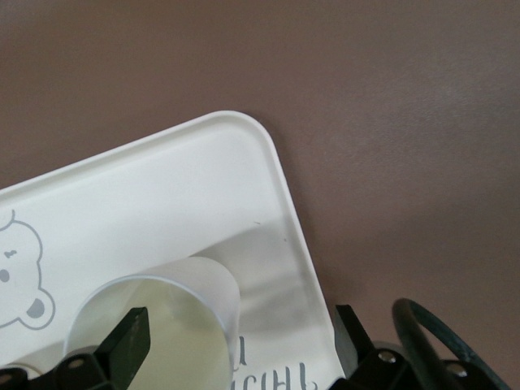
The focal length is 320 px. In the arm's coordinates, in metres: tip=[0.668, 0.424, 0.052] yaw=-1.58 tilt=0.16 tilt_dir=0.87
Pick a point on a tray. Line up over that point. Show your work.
Tray: pixel (197, 188)
Going straight down, the gripper lands at: (254, 282)
Error right in the picture ≈ -0.039 m
Error up in the picture ≈ 0.065 m
Picture right, in the arm's axes = (cos(yaw), sin(yaw)) = (cos(-1.58), sin(-1.58)) = (-0.009, -1.000)
Picture up, in the arm's axes = (-sin(yaw), cos(yaw)) = (1.000, -0.009)
Move = error right * picture right + error up * picture up = -0.039 * (-0.009, -1.000) + 0.065 * (1.000, -0.009) = (0.065, 0.038) m
New position = tip + move = (0.668, 0.424) + (0.065, 0.038) = (0.733, 0.462) m
Distance to move = sqrt(0.065^2 + 0.038^2) = 0.075 m
Lined up before moving (within 0.02 m)? 0.075 >= 0.02, so no
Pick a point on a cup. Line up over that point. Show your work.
Cup: pixel (181, 345)
Going straight down, the gripper lands at: (254, 282)
Error right in the picture ≈ -0.045 m
Error up in the picture ≈ -0.036 m
Picture right, in the arm's axes = (cos(yaw), sin(yaw)) = (cos(-1.58), sin(-1.58)) = (-0.009, -1.000)
Picture up, in the arm's axes = (-sin(yaw), cos(yaw)) = (1.000, -0.009)
Move = error right * picture right + error up * picture up = -0.045 * (-0.009, -1.000) + (-0.036) * (1.000, -0.009) = (-0.036, 0.045) m
New position = tip + move = (0.668, 0.424) + (-0.036, 0.045) = (0.632, 0.469) m
Distance to move = sqrt((-0.036)^2 + 0.045^2) = 0.058 m
Lined up before moving (within 0.02 m)? 0.058 >= 0.02, so no
